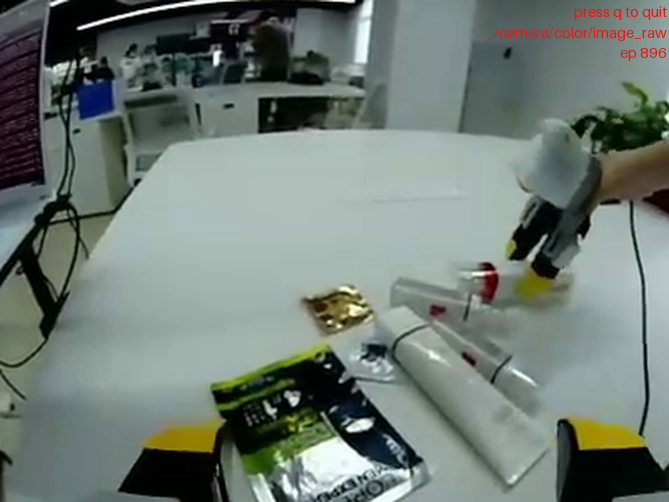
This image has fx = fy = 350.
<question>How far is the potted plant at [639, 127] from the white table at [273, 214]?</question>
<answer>0.992 m.</answer>
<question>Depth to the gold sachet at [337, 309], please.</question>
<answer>0.377 m.</answer>
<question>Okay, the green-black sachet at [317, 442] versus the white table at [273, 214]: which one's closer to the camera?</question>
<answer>The green-black sachet.</answer>
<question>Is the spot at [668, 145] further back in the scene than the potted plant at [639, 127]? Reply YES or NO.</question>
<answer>NO.</answer>
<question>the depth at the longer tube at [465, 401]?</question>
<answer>0.250 m.</answer>
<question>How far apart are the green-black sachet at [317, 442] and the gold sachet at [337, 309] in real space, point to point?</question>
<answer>0.161 m.</answer>
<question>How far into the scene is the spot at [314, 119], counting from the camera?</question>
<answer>2.770 m.</answer>
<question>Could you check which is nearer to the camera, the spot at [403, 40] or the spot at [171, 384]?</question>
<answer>The spot at [171, 384].</answer>
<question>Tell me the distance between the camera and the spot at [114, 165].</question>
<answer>2.117 m.</answer>
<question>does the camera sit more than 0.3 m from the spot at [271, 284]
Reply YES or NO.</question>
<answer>YES.</answer>
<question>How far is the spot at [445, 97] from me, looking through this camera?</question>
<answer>2.896 m.</answer>
